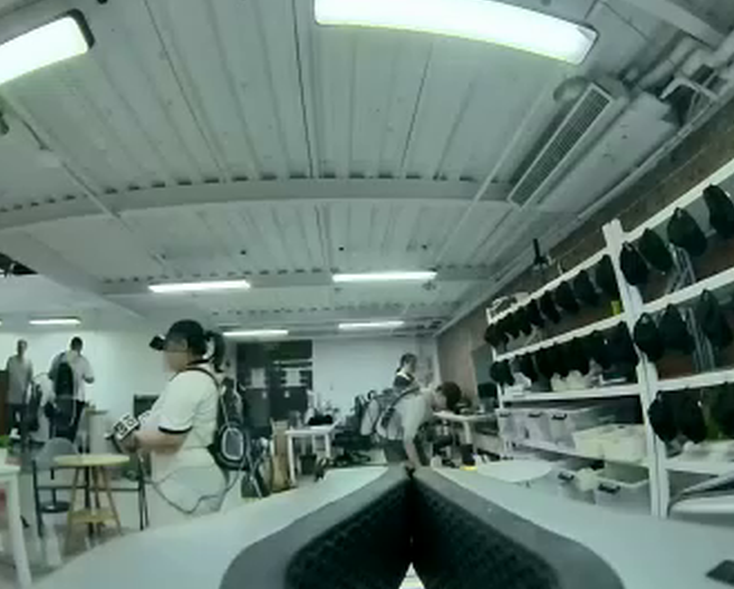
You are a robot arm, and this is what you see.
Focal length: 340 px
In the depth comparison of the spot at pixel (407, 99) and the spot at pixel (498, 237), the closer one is the spot at pixel (407, 99).
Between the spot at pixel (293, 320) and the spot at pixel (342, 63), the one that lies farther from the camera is the spot at pixel (293, 320).
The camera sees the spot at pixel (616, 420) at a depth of 2.12 m.
